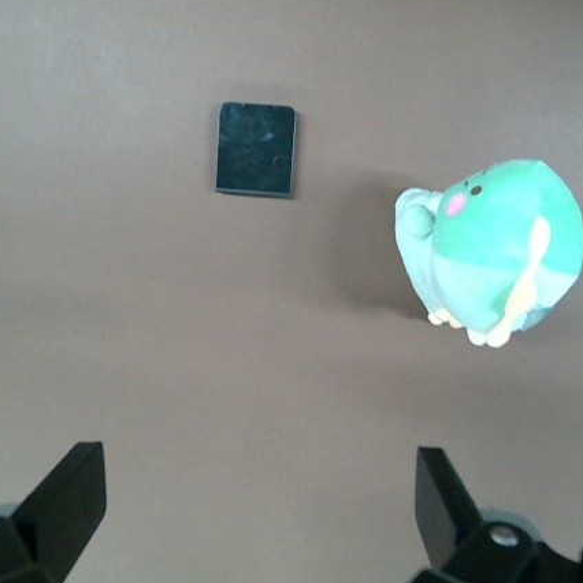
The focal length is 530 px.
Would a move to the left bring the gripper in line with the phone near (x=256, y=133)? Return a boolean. true
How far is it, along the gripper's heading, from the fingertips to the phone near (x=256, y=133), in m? 0.358 meters
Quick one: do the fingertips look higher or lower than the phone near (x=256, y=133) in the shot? lower
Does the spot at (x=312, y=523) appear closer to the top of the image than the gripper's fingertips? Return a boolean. false
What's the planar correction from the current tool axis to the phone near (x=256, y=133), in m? left 0.027 meters / up 0.145 meters
